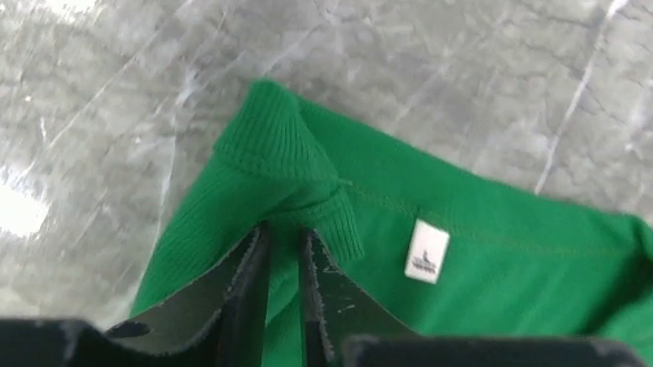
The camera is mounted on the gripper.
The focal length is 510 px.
The side-to-side move that centers the gripper on the green cloth at (x=534, y=265) is 4 inches to the right.
The Euclidean distance from the gripper fingertips to the white label at (x=428, y=247) is 2 inches.
